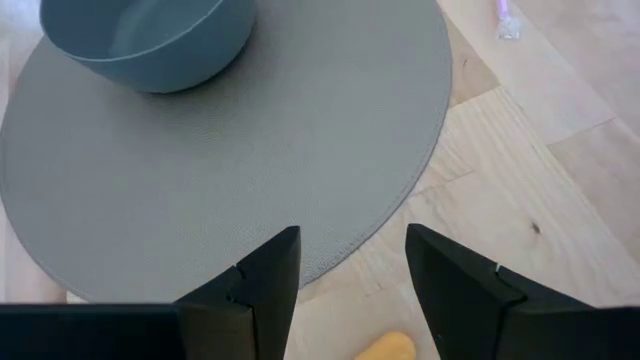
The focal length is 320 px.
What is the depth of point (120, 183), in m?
0.247
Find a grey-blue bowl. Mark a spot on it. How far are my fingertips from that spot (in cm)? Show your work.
Where the fingertips would meet: pixel (352, 237), depth ≈ 10.9 cm
Grey-blue bowl: pixel (172, 58), depth ≈ 21.7 cm
Forward = object depth - fingertip depth = 21.7 - 10.9 = 10.8 cm
Right of the fingertips ≈ -11.1 cm
Down from the fingertips ≈ -10.2 cm
Straight-line distance = sqrt(forward^2 + right^2 + down^2) = sqrt(10.8^2 + (-11.1)^2 + (-10.2)^2) = 18.5 cm
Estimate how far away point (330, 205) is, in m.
0.212
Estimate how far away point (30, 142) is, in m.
0.278
